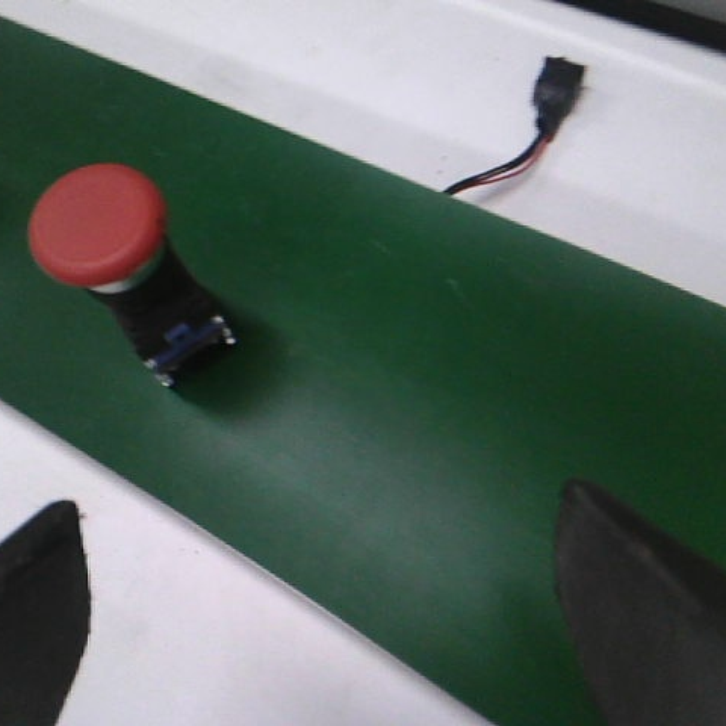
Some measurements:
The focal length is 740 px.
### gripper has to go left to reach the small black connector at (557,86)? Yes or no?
no

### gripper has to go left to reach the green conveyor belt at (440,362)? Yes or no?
no

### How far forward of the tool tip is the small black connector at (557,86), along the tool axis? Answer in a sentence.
The small black connector at (557,86) lies ahead of the gripper tips, along the gripper axis, by 10.9 inches.

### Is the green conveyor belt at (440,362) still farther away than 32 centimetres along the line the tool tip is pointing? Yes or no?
no

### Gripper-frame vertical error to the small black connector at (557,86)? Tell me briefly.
Move 2.4 inches up.

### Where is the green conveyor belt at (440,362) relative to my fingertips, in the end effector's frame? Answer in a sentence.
The gripper should go 1.5 inches right, 0.9 inches down and 5.3 inches forward.

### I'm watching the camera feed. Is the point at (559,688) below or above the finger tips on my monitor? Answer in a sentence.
In the picture, the point at (559,688) is below the finger tips.

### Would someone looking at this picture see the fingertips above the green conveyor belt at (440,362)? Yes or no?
No.

